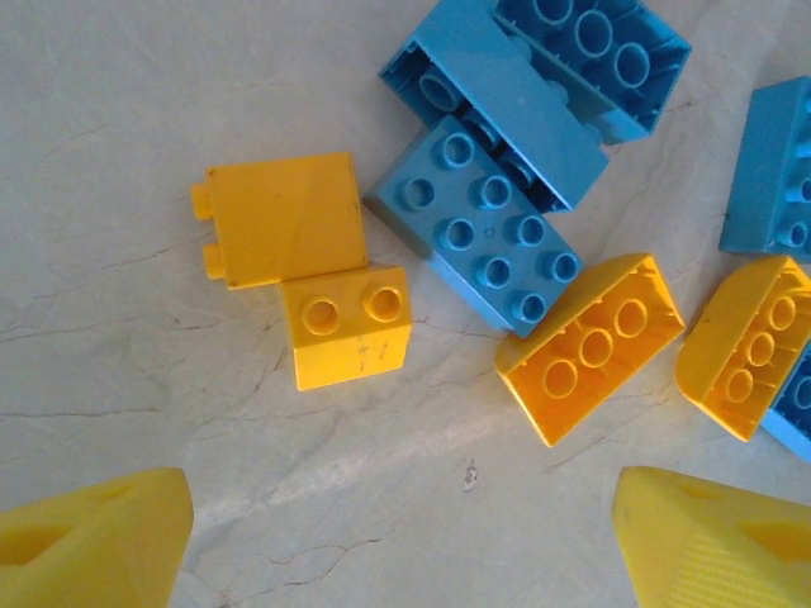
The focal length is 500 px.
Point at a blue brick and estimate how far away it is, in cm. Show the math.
Location: (460, 69)
Endpoints: (419, 25), (586, 192)
Size in pixels = √((586 − 419)² + (192 − 25)²) = 236 px
Actual size ≈ 6.2 cm
Depth = focal length × actual size / size in pixels = 500 × 6.2 / 236 = 13.1 cm
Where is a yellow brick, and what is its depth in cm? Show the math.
Location: (347, 317)
Endpoints: (290, 336), (411, 314)
Size in pixels = √((411 − 290)² + (336 − 314)²) = 123 px
Actual size ≈ 3.1 cm
Depth = focal length × actual size / size in pixels = 500 × 3.1 / 123 = 12.6 cm
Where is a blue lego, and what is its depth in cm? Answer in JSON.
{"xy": [769, 199], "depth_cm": 18.1}
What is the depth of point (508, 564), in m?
0.186
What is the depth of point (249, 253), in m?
0.129
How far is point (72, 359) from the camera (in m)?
0.133
